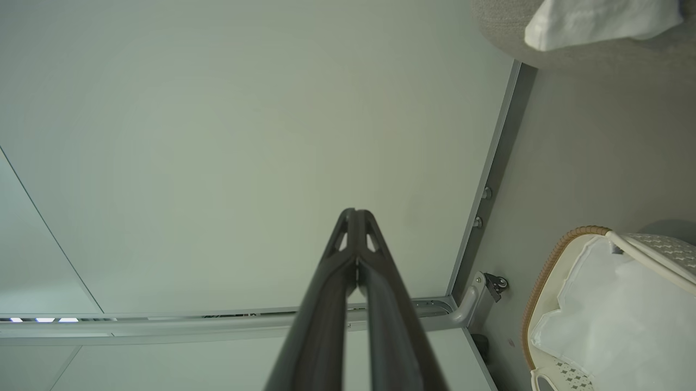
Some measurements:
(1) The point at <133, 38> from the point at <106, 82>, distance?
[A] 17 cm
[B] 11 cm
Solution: B
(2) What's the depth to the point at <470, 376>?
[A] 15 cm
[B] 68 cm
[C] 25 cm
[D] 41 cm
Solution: B
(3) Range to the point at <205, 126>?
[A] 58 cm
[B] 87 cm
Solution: A
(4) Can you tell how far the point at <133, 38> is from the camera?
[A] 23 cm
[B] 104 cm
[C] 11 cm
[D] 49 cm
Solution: D
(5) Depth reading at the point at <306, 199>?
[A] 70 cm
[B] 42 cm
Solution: A
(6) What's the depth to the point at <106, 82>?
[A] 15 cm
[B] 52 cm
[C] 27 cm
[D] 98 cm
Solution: B
